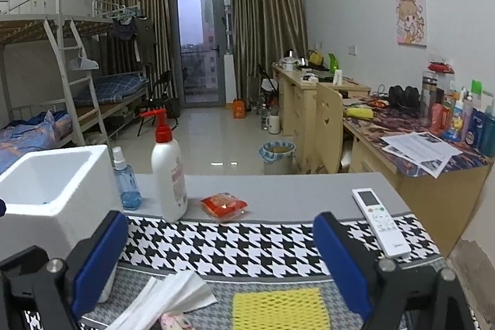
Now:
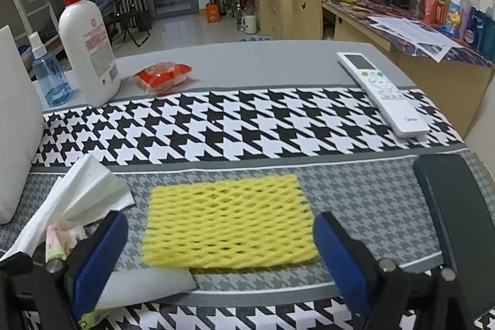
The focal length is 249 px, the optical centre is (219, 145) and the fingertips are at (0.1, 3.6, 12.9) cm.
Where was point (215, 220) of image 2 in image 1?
[272, 313]
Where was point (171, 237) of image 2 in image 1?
[248, 322]
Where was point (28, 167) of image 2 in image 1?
[116, 262]
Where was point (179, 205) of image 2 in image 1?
[251, 304]
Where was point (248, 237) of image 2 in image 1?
[291, 322]
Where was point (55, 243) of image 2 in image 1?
[175, 324]
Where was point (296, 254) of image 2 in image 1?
out of view
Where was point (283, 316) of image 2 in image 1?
out of view
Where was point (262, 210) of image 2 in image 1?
[298, 307]
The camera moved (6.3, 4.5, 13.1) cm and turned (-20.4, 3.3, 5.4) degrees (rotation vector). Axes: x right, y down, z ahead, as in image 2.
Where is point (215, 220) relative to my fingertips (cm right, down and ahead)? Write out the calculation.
Same point in image 1: (272, 313)
Lens distortion: too large to triangulate
Depth: about 16.0 cm
Right of the camera: about -0.3 cm
Down from the camera: about 5.0 cm
From the fingertips = (right, down, depth) - fingertips = (-0.3, 5.0, 16.0) - (0.1, 3.6, 12.9) = (-0.4, 1.4, 3.1) cm
Between the fingers? no
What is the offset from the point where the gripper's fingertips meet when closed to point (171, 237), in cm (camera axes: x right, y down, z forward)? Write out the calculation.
Same point in image 1: (248, 322)
Lens distortion: too large to triangulate
Depth: about 15.0 cm
Right of the camera: about -3.1 cm
Down from the camera: about 5.9 cm
From the fingertips = (right, down, depth) - fingertips = (-3.1, 5.9, 15.0) - (0.1, 3.6, 12.9) = (-3.2, 2.3, 2.1) cm
Between the fingers? no
